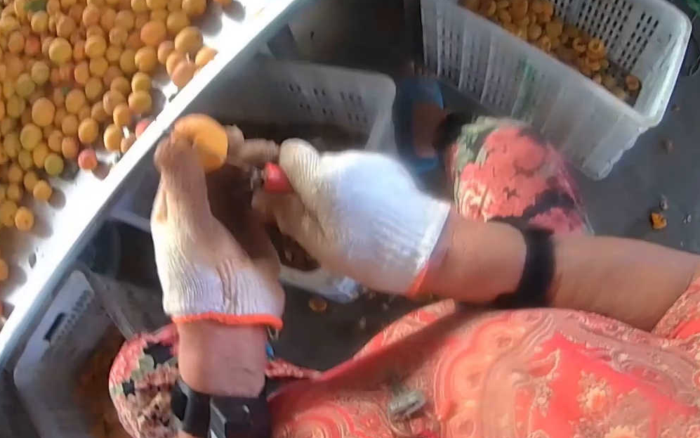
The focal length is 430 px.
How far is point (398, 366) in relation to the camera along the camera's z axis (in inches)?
11.12

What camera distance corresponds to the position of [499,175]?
474 millimetres

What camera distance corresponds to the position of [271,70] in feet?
2.412

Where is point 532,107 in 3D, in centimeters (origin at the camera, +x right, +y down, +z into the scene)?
(38.7, -23.1, 83.0)

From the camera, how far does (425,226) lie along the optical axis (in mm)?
262

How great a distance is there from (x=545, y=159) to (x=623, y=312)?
256mm

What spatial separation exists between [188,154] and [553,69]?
0.683m

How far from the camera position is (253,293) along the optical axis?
0.848 ft

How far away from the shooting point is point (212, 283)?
9.48 inches

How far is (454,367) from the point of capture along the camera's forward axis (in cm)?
24.0

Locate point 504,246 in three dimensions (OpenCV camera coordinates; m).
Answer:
(0.097, 0.018, 0.257)

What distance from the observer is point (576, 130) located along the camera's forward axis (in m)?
0.781

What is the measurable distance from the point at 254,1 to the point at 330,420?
2.095 ft

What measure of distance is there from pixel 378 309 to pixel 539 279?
628 mm

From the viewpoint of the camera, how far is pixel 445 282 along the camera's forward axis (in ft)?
0.843

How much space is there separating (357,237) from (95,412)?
2.840 ft

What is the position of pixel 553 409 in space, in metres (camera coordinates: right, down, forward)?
(0.095, 0.090, 0.172)
